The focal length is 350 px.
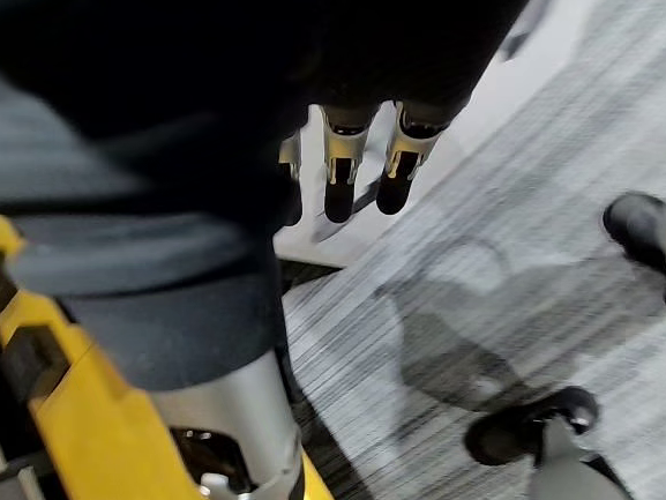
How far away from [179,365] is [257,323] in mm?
16

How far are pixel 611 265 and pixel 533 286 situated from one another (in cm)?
9.4

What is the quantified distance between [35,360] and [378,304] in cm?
54.4

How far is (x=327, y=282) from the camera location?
2.029 ft

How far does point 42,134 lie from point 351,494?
694 millimetres

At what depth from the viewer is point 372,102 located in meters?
0.07

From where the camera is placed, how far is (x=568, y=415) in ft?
1.51

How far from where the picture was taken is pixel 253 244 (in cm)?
6.0

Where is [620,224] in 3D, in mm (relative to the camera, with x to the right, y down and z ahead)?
(371, -32, 465)

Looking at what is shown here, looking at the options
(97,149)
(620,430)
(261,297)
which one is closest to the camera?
(97,149)

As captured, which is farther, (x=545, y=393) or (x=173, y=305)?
(x=545, y=393)

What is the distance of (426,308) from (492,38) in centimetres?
51.2

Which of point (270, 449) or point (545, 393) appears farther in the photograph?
point (545, 393)

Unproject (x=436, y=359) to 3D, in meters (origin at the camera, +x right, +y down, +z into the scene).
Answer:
(0.161, 0.172, 0.537)

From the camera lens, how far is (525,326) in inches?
19.45

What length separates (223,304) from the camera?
6.0 centimetres

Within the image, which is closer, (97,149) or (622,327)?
(97,149)

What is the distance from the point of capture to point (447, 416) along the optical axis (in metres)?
0.53

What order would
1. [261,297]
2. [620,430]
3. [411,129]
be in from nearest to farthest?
[261,297] → [411,129] → [620,430]

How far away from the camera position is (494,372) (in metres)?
0.50

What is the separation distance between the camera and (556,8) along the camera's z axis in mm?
356

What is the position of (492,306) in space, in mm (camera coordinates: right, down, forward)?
(232, 84, 513)

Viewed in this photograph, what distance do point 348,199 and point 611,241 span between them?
462 millimetres
